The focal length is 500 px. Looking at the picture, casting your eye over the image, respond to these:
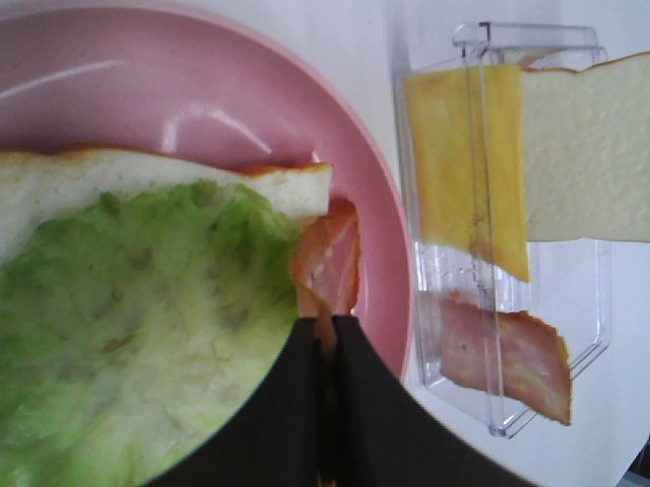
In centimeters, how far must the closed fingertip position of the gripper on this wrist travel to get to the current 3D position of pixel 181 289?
5.5

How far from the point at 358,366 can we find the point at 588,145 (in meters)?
0.250

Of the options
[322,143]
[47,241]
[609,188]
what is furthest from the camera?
[609,188]

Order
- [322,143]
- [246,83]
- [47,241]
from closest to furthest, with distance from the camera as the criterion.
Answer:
[47,241], [246,83], [322,143]

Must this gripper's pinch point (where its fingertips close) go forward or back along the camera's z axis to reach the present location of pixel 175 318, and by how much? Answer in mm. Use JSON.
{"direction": "forward", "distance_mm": 32}

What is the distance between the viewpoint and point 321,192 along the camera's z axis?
0.191 meters

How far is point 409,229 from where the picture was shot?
265 millimetres

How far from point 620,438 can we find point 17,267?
57.9 cm

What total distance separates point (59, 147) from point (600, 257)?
305mm

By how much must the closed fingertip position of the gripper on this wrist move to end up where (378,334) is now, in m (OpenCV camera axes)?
(0.025, 0.019, 0.105)

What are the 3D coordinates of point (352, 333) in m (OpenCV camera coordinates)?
(0.006, 0.024, 0.106)

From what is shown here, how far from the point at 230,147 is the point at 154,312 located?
67 millimetres

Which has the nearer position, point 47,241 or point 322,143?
point 47,241

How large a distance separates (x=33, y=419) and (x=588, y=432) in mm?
472

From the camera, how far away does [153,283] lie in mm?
147

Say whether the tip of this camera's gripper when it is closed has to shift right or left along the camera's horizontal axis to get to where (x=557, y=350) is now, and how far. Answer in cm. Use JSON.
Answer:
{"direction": "right", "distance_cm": 9.4}

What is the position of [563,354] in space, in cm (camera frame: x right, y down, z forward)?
(9.4, 5.3, 19.9)

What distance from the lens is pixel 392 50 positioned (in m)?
0.247

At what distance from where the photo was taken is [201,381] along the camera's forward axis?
16.0 centimetres

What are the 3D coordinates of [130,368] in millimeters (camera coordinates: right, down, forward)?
(-55, 42, 144)

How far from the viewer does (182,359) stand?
155 mm

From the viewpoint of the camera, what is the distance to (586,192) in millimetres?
291

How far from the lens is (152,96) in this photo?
162 millimetres

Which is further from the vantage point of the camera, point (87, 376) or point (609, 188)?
point (609, 188)

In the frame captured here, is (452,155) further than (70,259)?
Yes

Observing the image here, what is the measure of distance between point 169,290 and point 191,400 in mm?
36

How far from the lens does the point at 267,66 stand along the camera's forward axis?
171 millimetres
